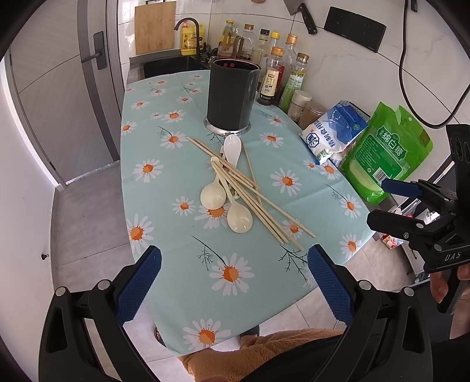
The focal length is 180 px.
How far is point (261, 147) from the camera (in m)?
0.405
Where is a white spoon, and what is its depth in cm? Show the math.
Pixel: (233, 148)
Endpoints: (222, 147), (240, 152)
Size in the image = sqrt((240 - 222)**2 + (152 - 147)**2) = 19 px
True size ~ 3.9 cm
Distance from the camera = focal length * true size / size in the image = 180 * 3.9 / 19 = 36.9 cm
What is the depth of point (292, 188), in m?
0.349
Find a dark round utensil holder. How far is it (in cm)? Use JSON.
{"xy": [231, 94], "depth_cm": 33.2}
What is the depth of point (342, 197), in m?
0.356
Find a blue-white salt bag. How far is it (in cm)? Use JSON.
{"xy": [332, 129], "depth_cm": 38.6}
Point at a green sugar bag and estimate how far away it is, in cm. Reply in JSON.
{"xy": [385, 153], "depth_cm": 29.1}
